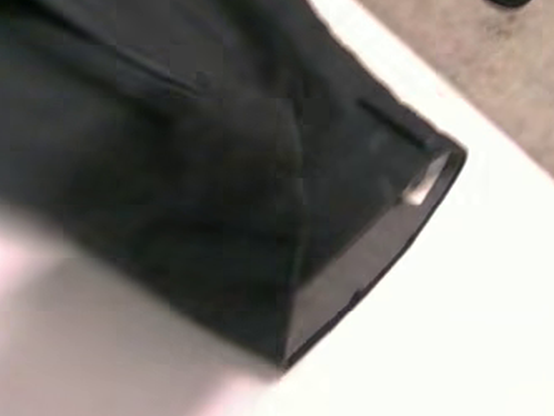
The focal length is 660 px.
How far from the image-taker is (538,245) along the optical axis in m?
0.48

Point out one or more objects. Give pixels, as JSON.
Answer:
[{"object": "stitched hem", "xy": [365, 253]}]

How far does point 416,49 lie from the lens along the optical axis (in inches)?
24.18

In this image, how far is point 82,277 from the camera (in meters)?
0.25

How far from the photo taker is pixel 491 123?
0.60 m

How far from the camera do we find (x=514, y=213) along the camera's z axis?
49.7 centimetres

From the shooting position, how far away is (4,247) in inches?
9.29

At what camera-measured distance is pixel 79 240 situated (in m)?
0.26

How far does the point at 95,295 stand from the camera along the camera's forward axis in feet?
0.80
